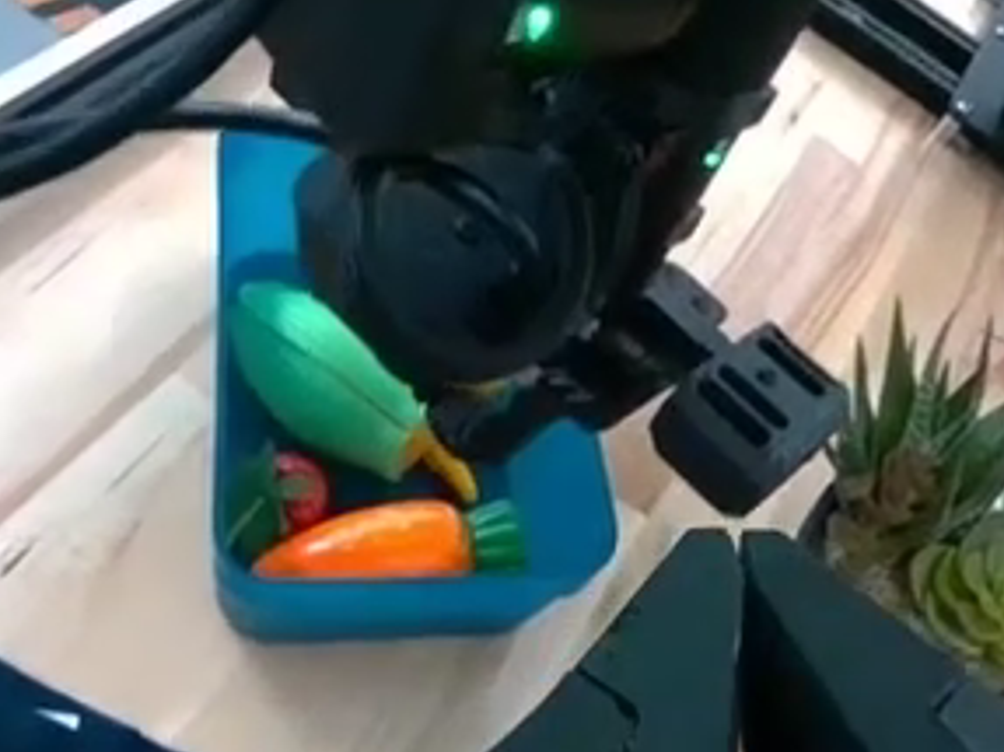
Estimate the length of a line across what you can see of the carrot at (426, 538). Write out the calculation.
Real size ≈ 8.1 cm
Edge pixels: (273, 547), (517, 533)
Size in the image = √((517 − 273)² + (547 − 533)²) = 244 px
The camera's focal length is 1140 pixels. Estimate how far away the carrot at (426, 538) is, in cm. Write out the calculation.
Distance from the camera = focal length × real size ÷ size in the image = 1140 × 8.1 ÷ 244 = 37.8 cm
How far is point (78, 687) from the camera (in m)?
0.35
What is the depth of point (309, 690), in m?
0.38
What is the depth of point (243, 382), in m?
0.42
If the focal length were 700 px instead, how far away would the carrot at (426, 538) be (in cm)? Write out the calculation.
Distance from the camera = focal length × real size ÷ size in the image = 700 × 8.1 ÷ 244 = 23.2 cm
